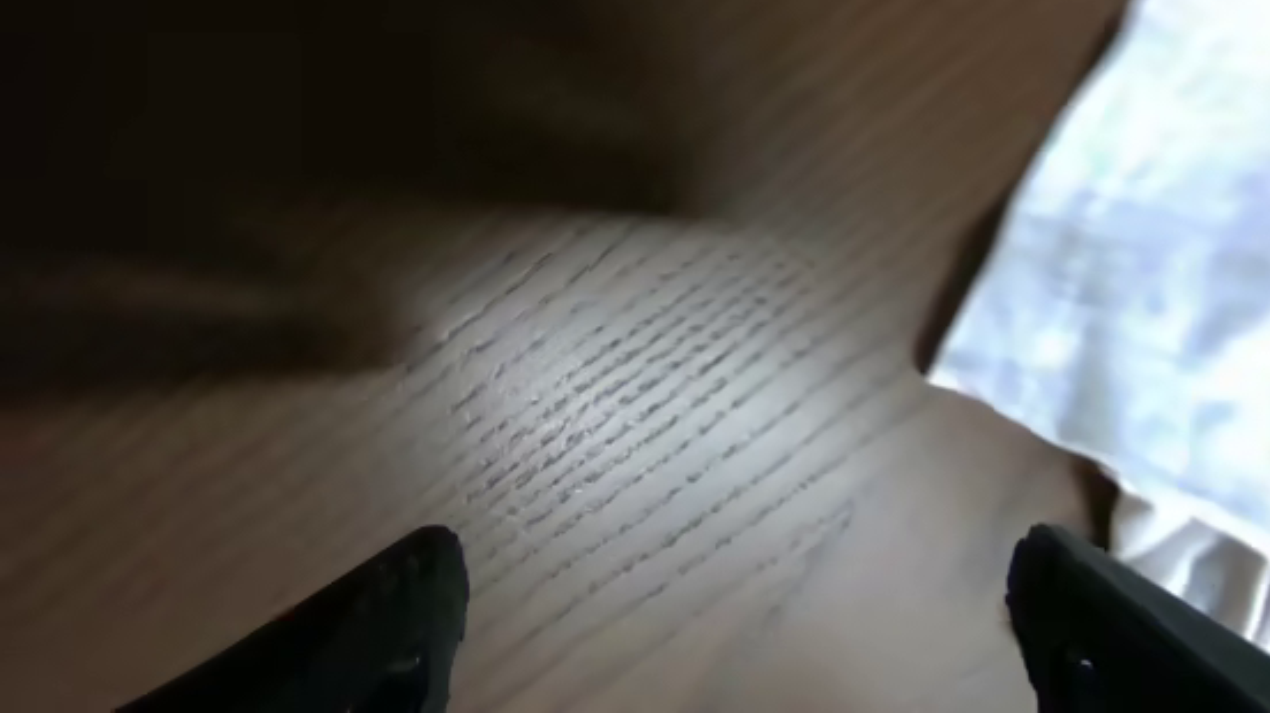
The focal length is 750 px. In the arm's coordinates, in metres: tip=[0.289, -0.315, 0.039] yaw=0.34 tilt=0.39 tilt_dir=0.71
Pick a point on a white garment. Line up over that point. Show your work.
White garment: pixel (1213, 325)
Where the gripper would land: (645, 409)
Gap right in the image ≈ 0.119 m
Gap up in the image ≈ 0.009 m
Image right, in the arm's axes = (cos(yaw), sin(yaw)) = (cos(0.34), sin(0.34)) = (0.943, 0.333)
Image up, in the arm's axes = (-sin(yaw), cos(yaw)) = (-0.333, 0.943)
Move = gap right * image right + gap up * image up = 0.119 * (0.943, 0.333) + 0.009 * (-0.333, 0.943) = (0.109, 0.048) m
Goal = tip + move = (0.289, -0.315) + (0.109, 0.048) = (0.398, -0.267) m
Length of the move = sqrt(0.109^2 + 0.048^2) = 0.119 m
Already lined up (within 0.02 m)? 0.119 >= 0.02, so no
